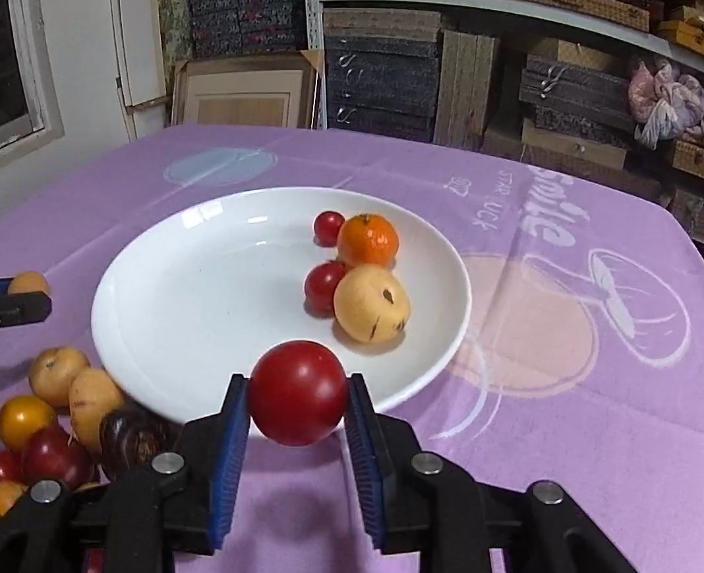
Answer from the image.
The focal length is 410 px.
Find how much deeper point (108, 347) is than the red tomato at pixel (298, 402) in this image. (in millimeters) Return JSON. -> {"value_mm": 97}
So how far away from us is point (234, 88) in this picture (millimeters)? Return JSON. -> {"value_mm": 1323}
Tell me if point (62, 476) is beyond 300 mm from the camera. Return JSON. -> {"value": false}
Estimate how far from the lens point (385, 34) is. (in millimeters) Return JSON. -> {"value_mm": 1143}
depth from camera for point (528, 43)
(in millimeters) Return JSON. -> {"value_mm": 1038}
From this vantage point, how far off is point (28, 138) (millimeters)? Return JSON. -> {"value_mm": 1021}
How far is the red tomato at pixel (298, 402) to point (108, 347) (millimeters)? Return JSON. -> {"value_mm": 160}
